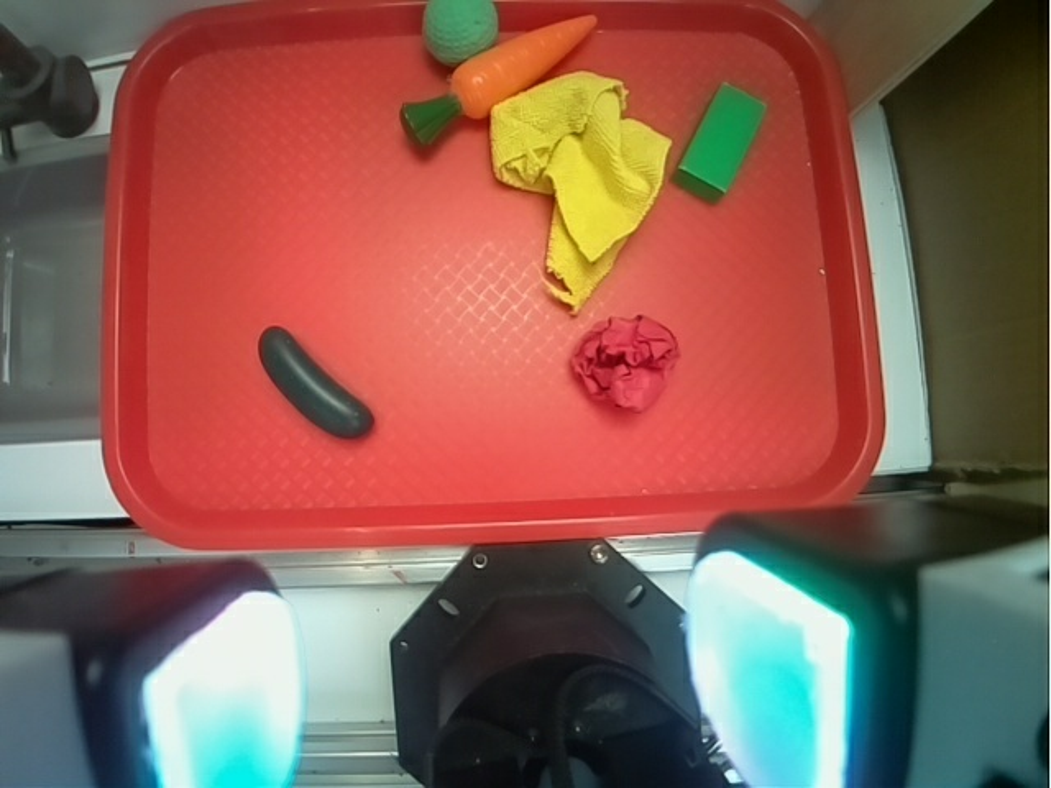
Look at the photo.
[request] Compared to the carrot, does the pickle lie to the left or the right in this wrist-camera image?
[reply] left
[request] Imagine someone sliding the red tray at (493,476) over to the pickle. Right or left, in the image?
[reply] left
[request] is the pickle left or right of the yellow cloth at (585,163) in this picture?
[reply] left
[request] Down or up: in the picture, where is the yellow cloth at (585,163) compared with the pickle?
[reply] up
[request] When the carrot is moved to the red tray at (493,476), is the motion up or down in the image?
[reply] down
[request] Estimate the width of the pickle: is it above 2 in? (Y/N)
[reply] N.
